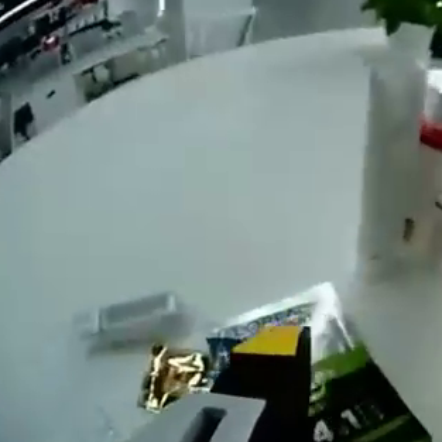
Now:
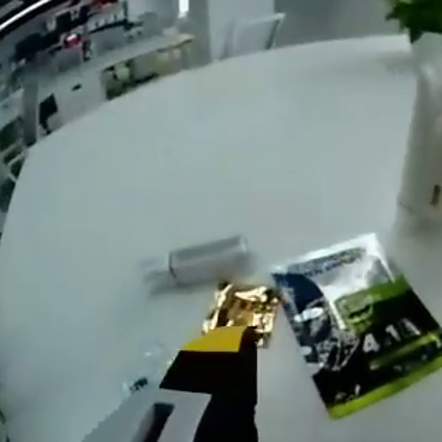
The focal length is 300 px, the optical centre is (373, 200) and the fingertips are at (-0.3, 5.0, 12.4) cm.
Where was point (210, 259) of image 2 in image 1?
[141, 320]
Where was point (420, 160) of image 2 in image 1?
[383, 184]
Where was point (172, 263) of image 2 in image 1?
[102, 324]
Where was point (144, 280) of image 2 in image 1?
[81, 338]
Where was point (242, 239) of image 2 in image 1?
[172, 297]
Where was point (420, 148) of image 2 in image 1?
[381, 169]
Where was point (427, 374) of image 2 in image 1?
out of view
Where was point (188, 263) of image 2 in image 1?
[118, 324]
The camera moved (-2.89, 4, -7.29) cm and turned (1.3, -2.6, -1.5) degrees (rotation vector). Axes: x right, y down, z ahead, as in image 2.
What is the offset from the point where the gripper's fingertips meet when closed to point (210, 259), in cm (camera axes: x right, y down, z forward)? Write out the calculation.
Same point in image 1: (141, 320)
Lens distortion: too large to triangulate
Depth by eye ≈ 24.7 cm
Right of the camera ≈ -15.3 cm
Down from the camera ≈ 5.6 cm
Offset = (right, down, depth) − fingertips = (-15.3, 5.6, 24.7) − (-0.3, 5.0, 12.4) = (-15.0, 0.6, 12.3) cm
Between the fingers? no
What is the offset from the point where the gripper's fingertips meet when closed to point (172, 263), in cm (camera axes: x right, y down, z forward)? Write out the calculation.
Same point in image 1: (102, 324)
Lens distortion: too large to triangulate
Depth by eye ≈ 23.4 cm
Right of the camera ≈ -19.0 cm
Down from the camera ≈ 6.0 cm
Offset = (right, down, depth) − fingertips = (-19.0, 6.0, 23.4) − (-0.3, 5.0, 12.4) = (-18.7, 1.0, 11.0) cm
Between the fingers? no
